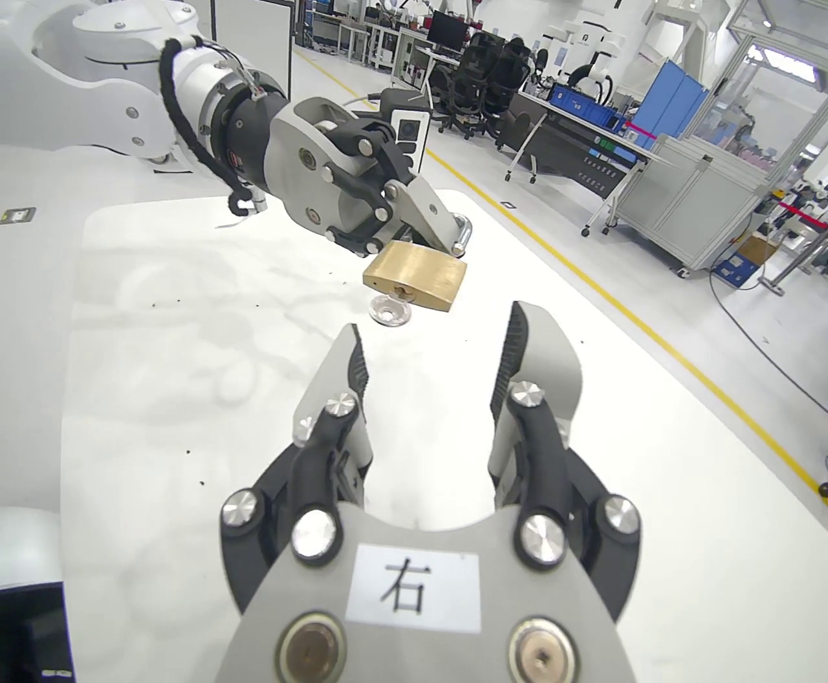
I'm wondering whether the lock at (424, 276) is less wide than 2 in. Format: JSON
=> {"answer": true}
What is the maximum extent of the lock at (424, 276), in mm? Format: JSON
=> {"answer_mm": 47}
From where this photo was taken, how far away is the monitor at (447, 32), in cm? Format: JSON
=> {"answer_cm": 403.0}
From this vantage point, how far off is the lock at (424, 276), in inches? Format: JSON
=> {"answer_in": 6.2}
